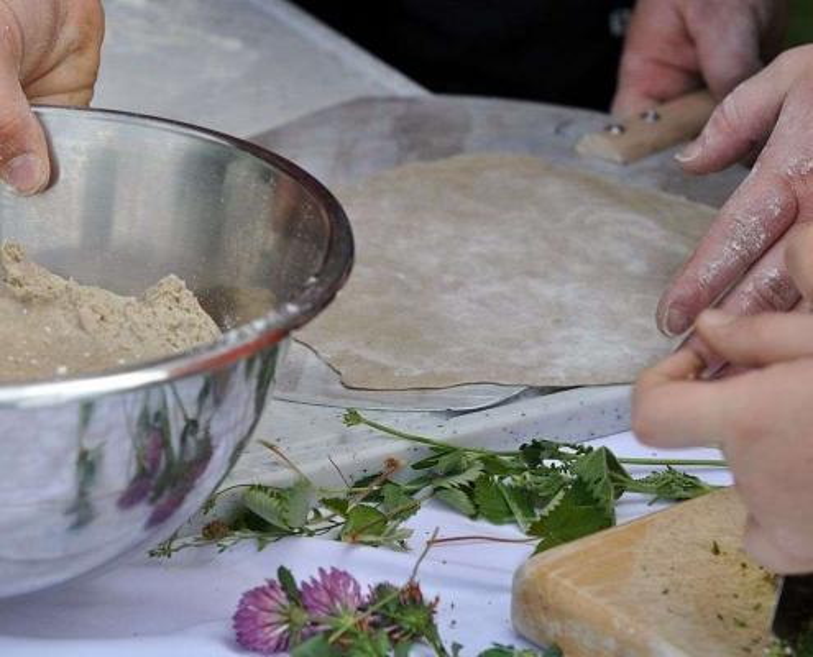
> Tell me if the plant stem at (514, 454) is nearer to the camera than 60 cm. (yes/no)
No.
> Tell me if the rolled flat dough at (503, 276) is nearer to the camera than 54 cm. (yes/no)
No.
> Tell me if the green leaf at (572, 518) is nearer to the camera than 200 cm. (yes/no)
Yes.
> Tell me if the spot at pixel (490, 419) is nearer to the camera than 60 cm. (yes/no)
No.
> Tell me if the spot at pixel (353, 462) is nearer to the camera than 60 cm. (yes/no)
No.
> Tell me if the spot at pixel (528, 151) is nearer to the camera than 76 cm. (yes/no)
No.
